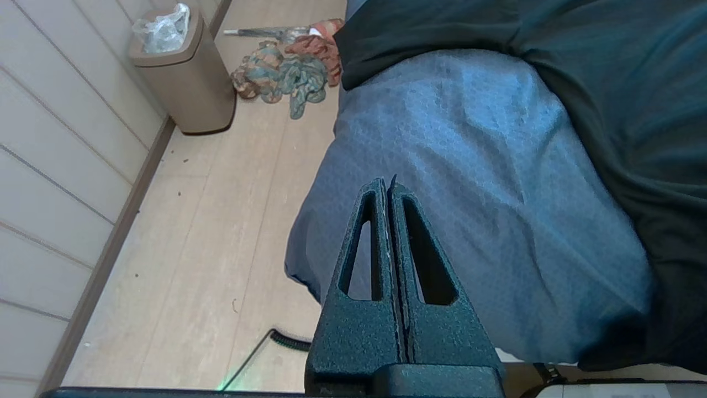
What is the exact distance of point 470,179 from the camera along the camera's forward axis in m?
0.30

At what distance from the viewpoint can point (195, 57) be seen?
3.051ft

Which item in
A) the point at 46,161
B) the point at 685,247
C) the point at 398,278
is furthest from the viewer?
the point at 46,161

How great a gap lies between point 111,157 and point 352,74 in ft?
2.67

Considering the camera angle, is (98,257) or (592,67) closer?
(592,67)

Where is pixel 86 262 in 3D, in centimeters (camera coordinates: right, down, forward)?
(-66.3, 15.3, 87.3)

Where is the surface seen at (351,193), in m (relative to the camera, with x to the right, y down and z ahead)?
(-0.004, -0.007, 0.334)

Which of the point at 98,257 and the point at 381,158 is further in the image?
the point at 98,257

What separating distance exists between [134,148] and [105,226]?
0.743ft

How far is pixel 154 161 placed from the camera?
1.06m

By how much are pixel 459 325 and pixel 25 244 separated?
96.7cm

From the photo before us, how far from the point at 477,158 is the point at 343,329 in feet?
0.87

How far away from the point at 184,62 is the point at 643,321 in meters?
1.02

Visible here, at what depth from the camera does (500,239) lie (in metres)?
0.29

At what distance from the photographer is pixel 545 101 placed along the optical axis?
323 millimetres

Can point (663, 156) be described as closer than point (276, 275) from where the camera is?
Yes

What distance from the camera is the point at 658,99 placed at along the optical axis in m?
0.31

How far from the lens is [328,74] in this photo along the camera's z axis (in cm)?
123.4

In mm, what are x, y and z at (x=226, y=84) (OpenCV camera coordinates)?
(-397, -359, 1101)

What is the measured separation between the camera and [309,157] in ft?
3.42

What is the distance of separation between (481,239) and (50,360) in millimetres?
1013

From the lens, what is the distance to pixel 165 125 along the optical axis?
1096mm

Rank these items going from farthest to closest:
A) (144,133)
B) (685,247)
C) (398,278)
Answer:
(144,133) > (685,247) > (398,278)
